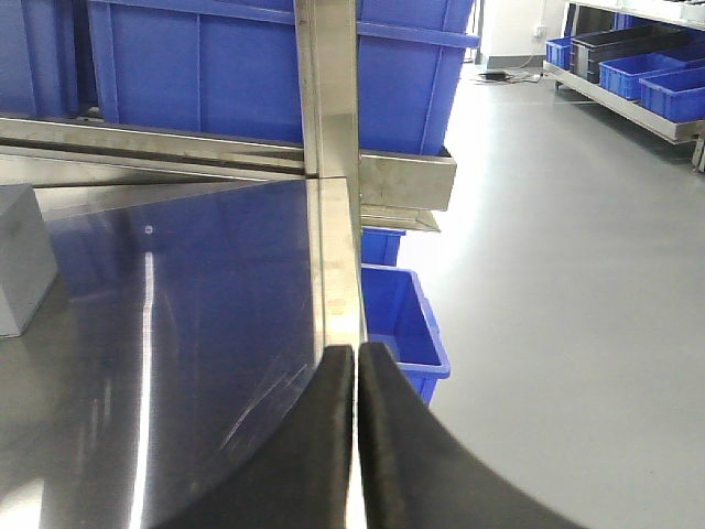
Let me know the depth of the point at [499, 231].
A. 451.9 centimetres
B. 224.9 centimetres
B.

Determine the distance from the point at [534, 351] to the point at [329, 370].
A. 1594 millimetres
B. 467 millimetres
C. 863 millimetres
A.

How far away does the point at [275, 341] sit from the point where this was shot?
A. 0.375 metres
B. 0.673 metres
A.

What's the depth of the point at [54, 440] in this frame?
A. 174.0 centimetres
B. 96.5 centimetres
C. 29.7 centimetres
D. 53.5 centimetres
C.

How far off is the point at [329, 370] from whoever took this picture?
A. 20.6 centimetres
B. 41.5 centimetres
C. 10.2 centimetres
C.

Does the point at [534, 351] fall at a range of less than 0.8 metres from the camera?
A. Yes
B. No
B.

